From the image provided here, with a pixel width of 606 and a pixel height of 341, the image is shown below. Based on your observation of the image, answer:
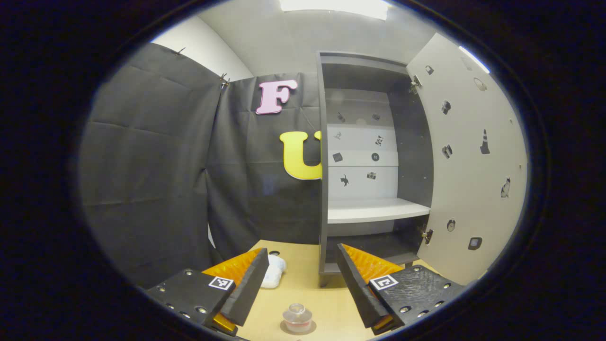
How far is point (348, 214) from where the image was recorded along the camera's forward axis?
435mm

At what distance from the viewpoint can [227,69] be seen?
1.433m

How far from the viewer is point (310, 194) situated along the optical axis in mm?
865

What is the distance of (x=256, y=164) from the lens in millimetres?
896

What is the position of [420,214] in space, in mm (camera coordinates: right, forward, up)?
(379, 359, -155)

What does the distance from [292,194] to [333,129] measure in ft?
1.547

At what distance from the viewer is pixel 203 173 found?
33.86 inches

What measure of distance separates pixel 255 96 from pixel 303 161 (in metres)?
0.684

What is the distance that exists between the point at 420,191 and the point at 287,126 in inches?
33.22

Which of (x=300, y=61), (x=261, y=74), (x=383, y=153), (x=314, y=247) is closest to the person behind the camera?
(x=383, y=153)

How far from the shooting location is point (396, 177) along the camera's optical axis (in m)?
0.646

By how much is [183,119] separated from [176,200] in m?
0.555

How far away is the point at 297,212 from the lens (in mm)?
874

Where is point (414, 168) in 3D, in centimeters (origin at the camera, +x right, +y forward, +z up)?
(46.0, 50.0, 1.8)

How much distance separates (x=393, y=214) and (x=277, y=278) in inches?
19.29

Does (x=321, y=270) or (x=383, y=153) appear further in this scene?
(x=383, y=153)

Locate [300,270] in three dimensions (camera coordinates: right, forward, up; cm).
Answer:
(-0.7, 56.1, -51.6)

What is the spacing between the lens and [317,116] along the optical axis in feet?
3.049

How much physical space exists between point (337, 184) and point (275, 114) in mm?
666

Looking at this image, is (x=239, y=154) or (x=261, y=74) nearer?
(x=239, y=154)

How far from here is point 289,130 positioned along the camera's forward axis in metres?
0.926

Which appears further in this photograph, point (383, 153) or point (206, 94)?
point (206, 94)

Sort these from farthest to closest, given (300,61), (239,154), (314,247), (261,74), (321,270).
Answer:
(261,74), (300,61), (239,154), (314,247), (321,270)
